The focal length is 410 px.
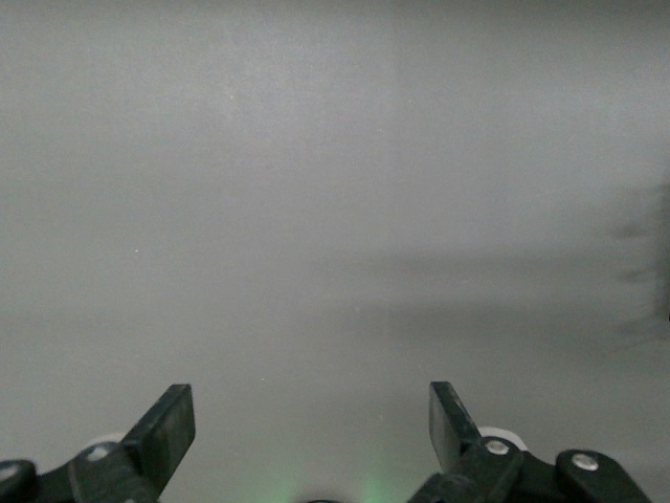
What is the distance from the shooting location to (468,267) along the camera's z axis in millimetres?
570

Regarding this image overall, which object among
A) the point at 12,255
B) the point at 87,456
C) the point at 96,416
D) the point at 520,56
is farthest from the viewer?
the point at 96,416

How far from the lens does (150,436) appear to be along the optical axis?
11.7cm

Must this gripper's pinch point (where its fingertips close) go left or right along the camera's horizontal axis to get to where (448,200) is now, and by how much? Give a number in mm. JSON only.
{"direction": "right", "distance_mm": 159}

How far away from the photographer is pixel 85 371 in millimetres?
622

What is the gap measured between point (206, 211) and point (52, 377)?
1.212ft

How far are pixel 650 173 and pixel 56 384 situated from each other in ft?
3.000

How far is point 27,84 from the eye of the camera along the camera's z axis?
1.710ft

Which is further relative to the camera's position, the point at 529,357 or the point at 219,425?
the point at 219,425

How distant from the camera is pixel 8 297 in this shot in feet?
1.947

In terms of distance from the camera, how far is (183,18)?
1.637 ft

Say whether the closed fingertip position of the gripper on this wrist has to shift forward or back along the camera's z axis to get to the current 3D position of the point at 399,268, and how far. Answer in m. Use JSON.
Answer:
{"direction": "forward", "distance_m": 0.408}

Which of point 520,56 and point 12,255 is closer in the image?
point 520,56

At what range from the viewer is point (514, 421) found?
628mm

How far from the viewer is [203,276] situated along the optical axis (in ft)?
1.903

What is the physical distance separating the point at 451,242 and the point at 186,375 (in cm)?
44.3

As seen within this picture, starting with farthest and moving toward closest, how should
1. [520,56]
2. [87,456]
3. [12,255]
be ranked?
[12,255]
[520,56]
[87,456]

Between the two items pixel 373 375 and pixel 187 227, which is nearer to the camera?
pixel 187 227

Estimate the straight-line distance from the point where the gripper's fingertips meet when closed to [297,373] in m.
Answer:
0.469

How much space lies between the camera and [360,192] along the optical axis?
547 millimetres

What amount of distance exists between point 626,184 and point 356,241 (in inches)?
14.54

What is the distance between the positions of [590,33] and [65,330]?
82.5cm

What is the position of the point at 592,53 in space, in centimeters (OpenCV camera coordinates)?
(31.5, -25.1, 50.0)

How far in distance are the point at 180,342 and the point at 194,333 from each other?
2.6 cm

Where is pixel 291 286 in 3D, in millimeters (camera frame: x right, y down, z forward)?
(-67, 44, 582)

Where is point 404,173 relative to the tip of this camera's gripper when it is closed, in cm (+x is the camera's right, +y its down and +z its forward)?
(9.9, -17.2, 37.6)

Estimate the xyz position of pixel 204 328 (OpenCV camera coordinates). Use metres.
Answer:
(-0.198, 0.107, 0.600)
